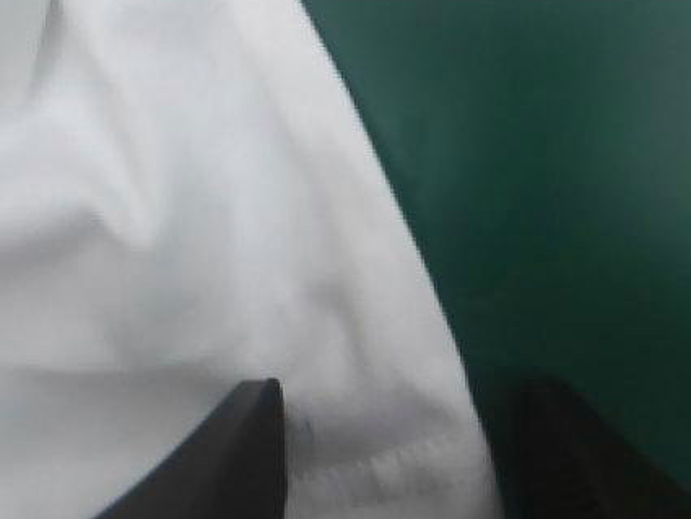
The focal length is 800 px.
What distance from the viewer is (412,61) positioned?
11.4cm

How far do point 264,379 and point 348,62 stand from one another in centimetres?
4.7

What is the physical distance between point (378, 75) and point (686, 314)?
0.185 ft

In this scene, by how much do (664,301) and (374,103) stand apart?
5.1cm

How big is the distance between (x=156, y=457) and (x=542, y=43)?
89 mm

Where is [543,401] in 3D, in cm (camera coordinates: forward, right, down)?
(10.7, 2.7, 1.9)

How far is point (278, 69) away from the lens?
0.380ft

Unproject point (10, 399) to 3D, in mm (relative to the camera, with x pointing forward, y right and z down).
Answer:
(138, -55, 23)

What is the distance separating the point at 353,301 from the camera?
11.9 cm

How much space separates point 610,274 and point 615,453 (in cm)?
3.1

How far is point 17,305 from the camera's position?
130mm

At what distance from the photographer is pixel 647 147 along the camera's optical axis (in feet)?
0.362

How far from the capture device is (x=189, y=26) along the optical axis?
0.379 feet

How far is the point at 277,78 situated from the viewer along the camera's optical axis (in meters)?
0.116

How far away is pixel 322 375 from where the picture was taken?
0.402ft

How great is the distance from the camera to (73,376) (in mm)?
133

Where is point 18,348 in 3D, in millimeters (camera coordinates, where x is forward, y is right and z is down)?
(133, -52, 14)

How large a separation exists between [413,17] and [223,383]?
2.46 inches
